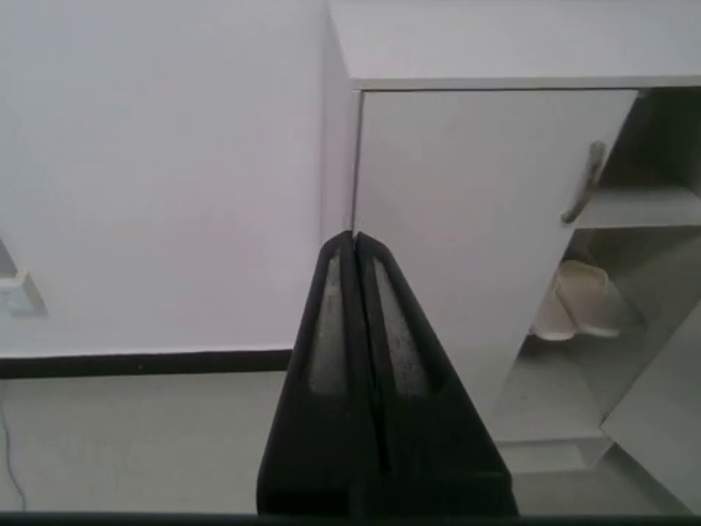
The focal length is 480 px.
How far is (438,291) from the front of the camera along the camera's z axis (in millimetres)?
662

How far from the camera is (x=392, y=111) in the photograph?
0.47 m

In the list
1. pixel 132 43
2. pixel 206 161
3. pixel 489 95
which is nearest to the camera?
pixel 489 95

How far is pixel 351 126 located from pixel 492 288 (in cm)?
32.8

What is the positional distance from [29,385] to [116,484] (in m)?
0.38

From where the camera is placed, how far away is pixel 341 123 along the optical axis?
524mm

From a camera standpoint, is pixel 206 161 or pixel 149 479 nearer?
pixel 206 161

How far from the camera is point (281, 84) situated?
77.2cm

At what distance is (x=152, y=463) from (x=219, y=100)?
2.669 ft

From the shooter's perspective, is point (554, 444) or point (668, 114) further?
point (554, 444)

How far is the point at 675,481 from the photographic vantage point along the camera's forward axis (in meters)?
0.92

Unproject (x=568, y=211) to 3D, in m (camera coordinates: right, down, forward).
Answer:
(0.265, -0.063, 0.602)

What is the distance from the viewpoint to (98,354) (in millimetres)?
1148

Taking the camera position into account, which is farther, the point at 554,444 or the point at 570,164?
the point at 554,444

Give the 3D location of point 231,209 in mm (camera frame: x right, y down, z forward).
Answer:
(-232, -104, 918)

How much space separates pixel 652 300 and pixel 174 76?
914 mm

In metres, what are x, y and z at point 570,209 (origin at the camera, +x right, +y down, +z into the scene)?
(0.266, -0.065, 0.601)

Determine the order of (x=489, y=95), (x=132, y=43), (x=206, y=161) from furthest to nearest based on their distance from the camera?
(x=206, y=161)
(x=132, y=43)
(x=489, y=95)

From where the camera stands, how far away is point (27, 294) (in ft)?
3.17

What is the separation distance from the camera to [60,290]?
100.1 centimetres

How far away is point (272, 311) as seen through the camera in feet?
3.67

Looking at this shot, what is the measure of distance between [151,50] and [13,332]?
2.570ft

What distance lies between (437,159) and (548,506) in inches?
34.45
